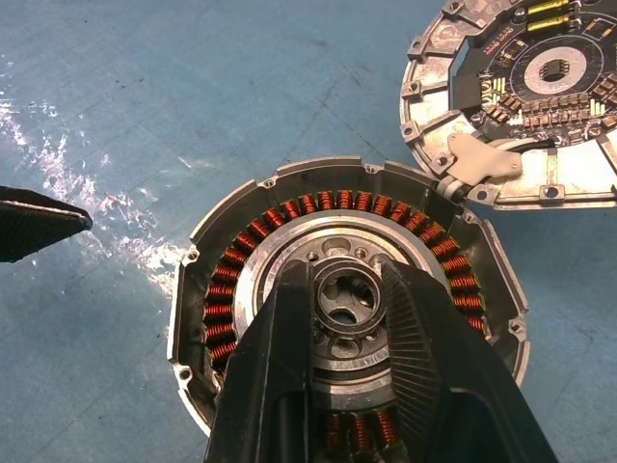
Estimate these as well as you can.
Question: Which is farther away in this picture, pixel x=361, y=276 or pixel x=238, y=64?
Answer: pixel x=238, y=64

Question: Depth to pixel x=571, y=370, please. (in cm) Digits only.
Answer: 12.0

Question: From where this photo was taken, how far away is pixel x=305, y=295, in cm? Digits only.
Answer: 7.8

